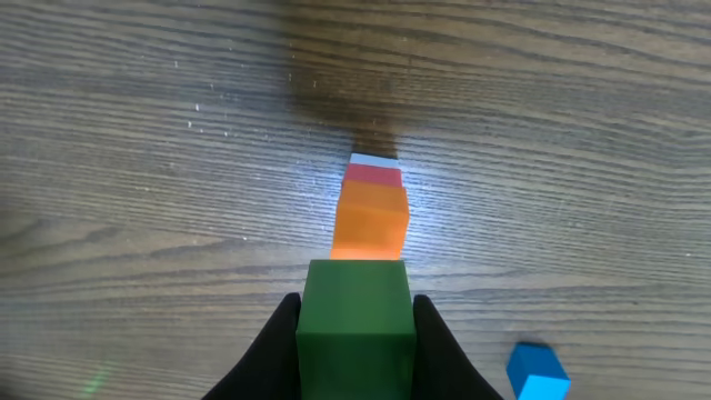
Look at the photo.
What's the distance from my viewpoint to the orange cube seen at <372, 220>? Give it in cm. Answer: 13.5 cm.
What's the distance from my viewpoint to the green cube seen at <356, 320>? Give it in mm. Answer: 82 mm.
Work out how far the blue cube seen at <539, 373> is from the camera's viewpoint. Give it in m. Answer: 0.222 m.
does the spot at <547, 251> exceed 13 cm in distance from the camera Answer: Yes.
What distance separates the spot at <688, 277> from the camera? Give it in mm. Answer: 215 mm.
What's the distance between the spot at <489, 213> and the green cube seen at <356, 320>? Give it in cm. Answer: 14.9 cm.
